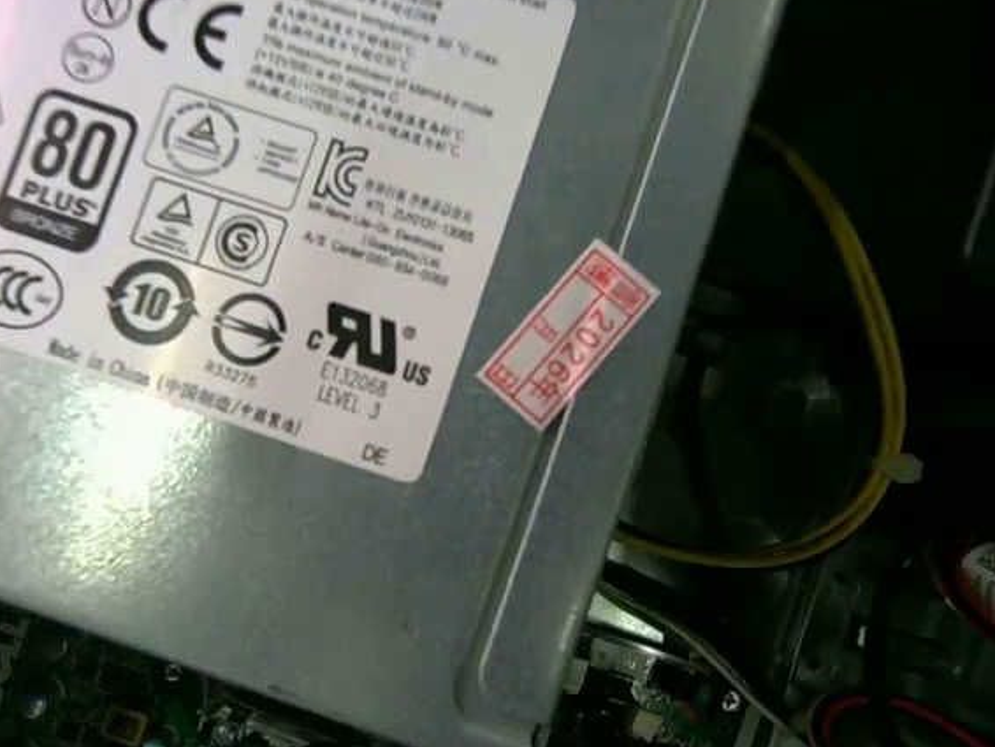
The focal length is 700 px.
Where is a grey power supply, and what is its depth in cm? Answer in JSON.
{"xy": [313, 572], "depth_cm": 5.5}
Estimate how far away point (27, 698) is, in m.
0.192
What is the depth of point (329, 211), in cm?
5.6
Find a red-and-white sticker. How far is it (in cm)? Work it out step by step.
Position in the image: (570, 334)
Endpoints: (508, 405), (629, 265)
Size in the image = √((629 − 508)² + (405 − 265)²) = 185 px
Actual size ≈ 1.5 cm
Depth = focal length × actual size ÷ size in the image = 700 × 1.5 ÷ 185 = 5.7 cm
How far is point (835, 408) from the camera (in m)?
0.211
